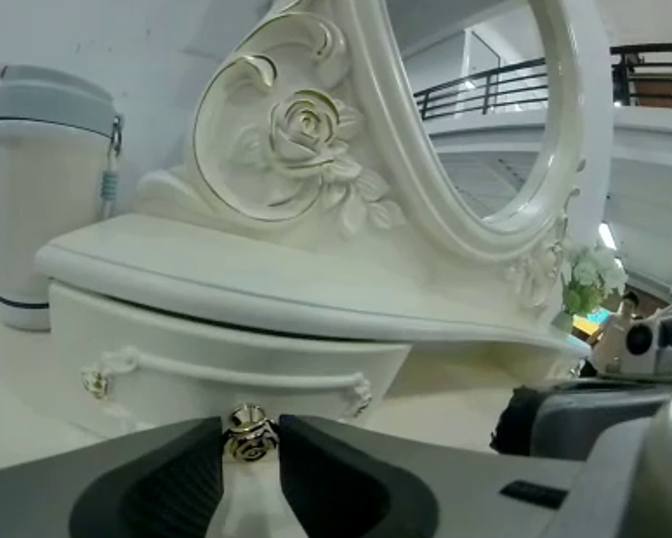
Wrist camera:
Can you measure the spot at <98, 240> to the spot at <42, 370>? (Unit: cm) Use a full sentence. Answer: The distance from the spot at <98, 240> to the spot at <42, 370> is 10 cm.
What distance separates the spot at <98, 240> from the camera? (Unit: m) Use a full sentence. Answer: The camera sees the spot at <98, 240> at a depth of 0.09 m.
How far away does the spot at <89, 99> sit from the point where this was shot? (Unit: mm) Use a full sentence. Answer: From the viewpoint of this photo, the spot at <89, 99> is 96 mm away.
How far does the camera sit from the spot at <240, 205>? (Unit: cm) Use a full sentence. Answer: In camera coordinates, the spot at <240, 205> has a depth of 20 cm.
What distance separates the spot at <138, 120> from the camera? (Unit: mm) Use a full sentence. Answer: The spot at <138, 120> appears at a camera distance of 180 mm.
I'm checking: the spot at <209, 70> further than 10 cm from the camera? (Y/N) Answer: Y
